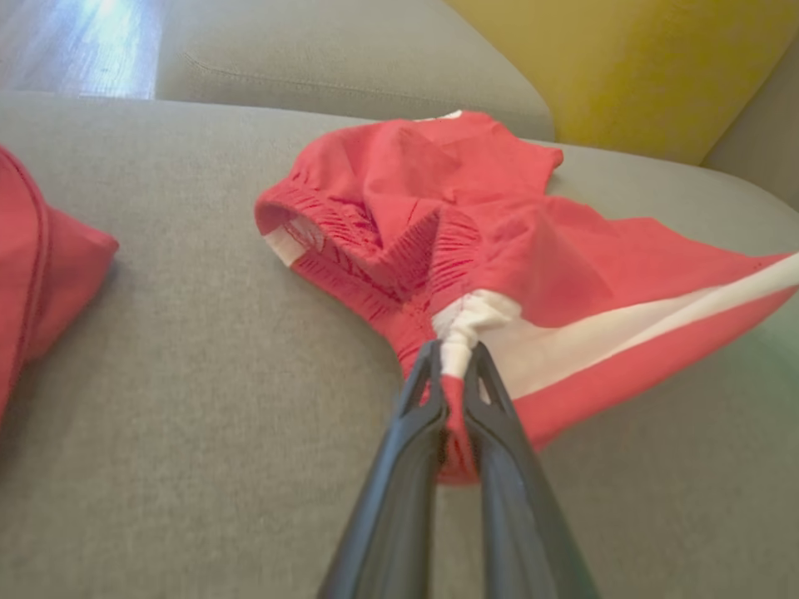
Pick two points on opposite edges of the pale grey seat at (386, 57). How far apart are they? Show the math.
True size ~ 51.7 cm
Endpoints: (163, 34), (519, 72)
Size in the image = sqrt((519 - 163)**2 + (72 - 34)**2) = 358 px
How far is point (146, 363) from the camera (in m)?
0.158
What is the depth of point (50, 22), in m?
1.055
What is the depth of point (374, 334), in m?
0.197
